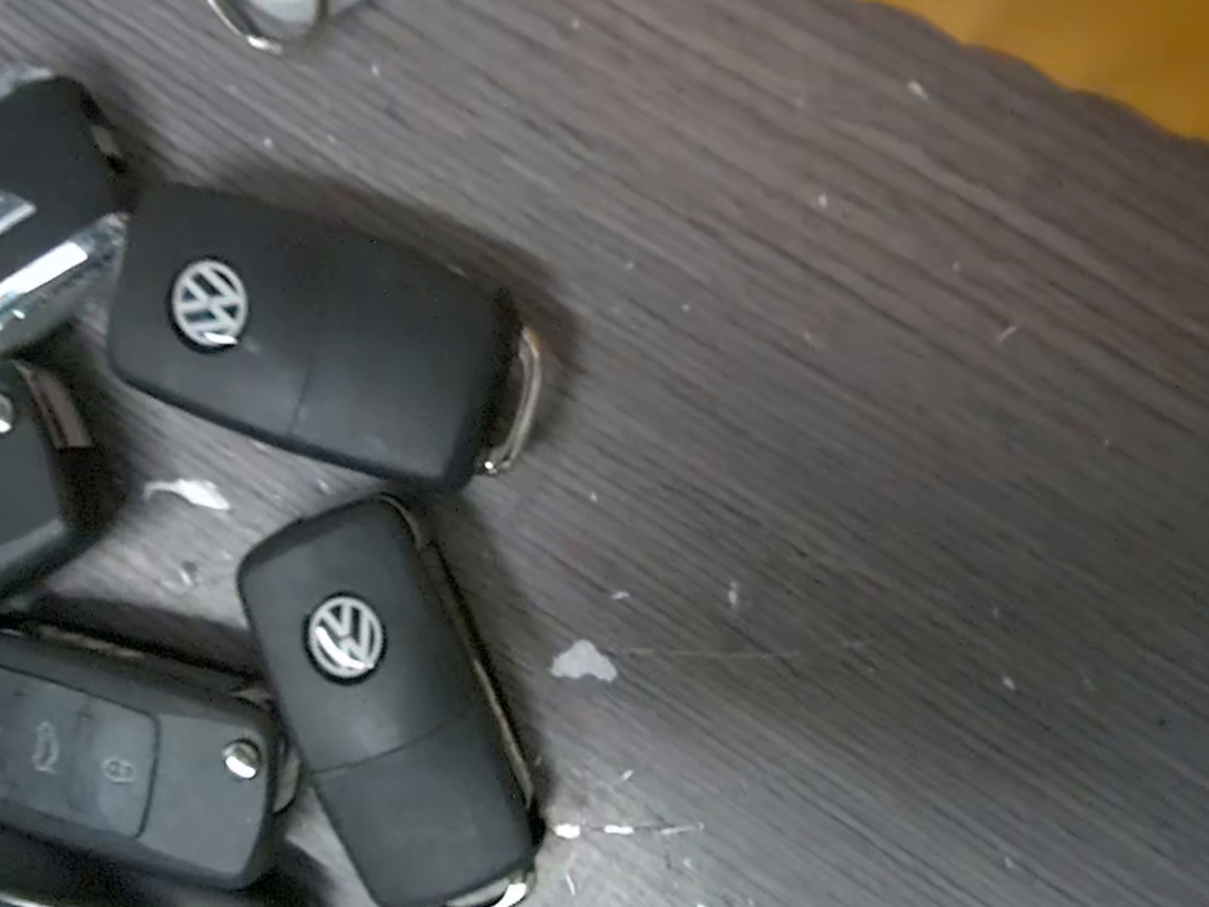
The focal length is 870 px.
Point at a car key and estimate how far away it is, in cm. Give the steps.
Pixel: (349, 594)
Edge pixels: (302, 756), (489, 681)
Span in pixels = √((489 − 302)² + (756 − 681)²) = 201 px
Physical span ≈ 3.2 cm
Depth = focal length × physical span / span in pixels = 870 × 3.2 / 201 = 13.9 cm
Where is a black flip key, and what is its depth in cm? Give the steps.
Pixel: (289, 326)
Edge pixels: (118, 278), (537, 404)
Span in pixels = √((537 − 118)² + (404 − 278)²) = 438 px
Physical span ≈ 6.5 cm
Depth = focal length × physical span / span in pixels = 870 × 6.5 / 438 = 12.9 cm
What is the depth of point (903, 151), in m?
0.129
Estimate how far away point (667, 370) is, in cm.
13.8
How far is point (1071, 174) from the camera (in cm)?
12.5
